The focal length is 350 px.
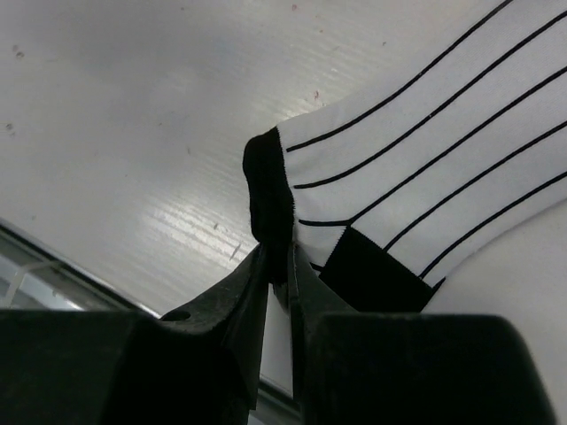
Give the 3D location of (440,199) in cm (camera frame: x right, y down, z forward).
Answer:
(6.2, -0.5, 14.3)

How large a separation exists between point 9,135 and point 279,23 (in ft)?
0.508

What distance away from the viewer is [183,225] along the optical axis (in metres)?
0.165

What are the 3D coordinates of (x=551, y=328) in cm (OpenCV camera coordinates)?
(10.3, 4.6, 13.6)

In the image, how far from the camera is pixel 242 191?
0.525 ft

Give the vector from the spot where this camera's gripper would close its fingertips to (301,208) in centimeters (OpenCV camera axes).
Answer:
(1.0, -1.9, 0.2)

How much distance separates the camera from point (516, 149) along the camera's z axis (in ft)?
0.458

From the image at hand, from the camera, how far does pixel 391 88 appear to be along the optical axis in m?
0.149

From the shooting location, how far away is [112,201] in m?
0.172

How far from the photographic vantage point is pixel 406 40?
0.490 feet

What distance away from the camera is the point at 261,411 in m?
0.153

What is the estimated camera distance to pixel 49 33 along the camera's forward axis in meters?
0.182

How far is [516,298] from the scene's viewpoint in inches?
5.44

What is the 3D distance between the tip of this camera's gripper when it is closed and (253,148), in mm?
49

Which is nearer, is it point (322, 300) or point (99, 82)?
point (322, 300)

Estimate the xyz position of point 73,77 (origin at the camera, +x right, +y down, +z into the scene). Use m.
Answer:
(-0.113, -0.069, 0.179)

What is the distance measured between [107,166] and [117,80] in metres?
0.044

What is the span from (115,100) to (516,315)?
207mm

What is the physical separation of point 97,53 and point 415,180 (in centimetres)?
16.9

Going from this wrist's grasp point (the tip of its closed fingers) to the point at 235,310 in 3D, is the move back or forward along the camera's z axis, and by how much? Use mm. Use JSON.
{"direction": "back", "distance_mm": 69}

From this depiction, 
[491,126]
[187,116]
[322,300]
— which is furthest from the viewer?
[187,116]

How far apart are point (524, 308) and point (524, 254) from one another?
22mm

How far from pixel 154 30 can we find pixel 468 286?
187mm

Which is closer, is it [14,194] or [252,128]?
[252,128]

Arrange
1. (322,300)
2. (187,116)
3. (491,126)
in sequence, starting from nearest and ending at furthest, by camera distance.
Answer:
(322,300)
(491,126)
(187,116)

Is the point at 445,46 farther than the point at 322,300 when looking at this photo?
Yes

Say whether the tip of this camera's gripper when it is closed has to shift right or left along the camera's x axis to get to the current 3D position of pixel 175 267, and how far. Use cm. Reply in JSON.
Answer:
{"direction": "left", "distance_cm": 4.9}
